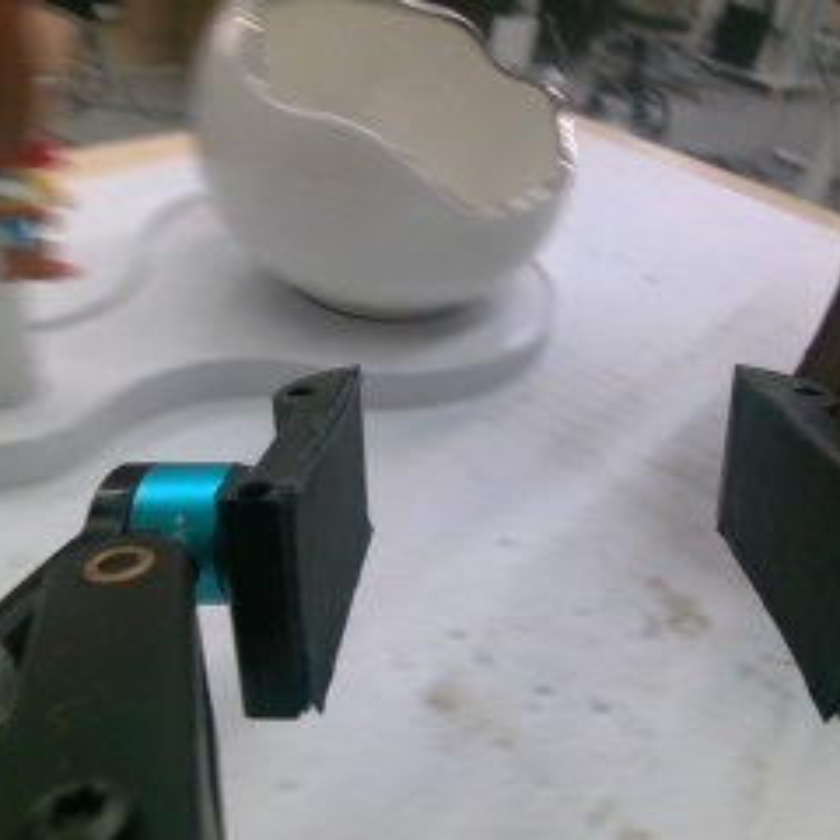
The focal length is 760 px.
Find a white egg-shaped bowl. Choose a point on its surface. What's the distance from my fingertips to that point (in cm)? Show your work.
Where the fingertips would meet: pixel (549, 462), depth ≈ 11.2 cm
White egg-shaped bowl: pixel (390, 152), depth ≈ 21.4 cm
Forward = object depth − fingertip depth = 21.4 − 11.2 = 10.2 cm
Right of the fingertips ≈ -3.5 cm
Down from the fingertips ≈ -8.2 cm
Straight-line distance = √(forward² + right² + down²) = √(10.2² + (-3.5)² + (-8.2)²) = 13.5 cm
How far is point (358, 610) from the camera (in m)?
0.191
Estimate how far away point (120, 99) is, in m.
2.133
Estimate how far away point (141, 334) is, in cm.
24.5
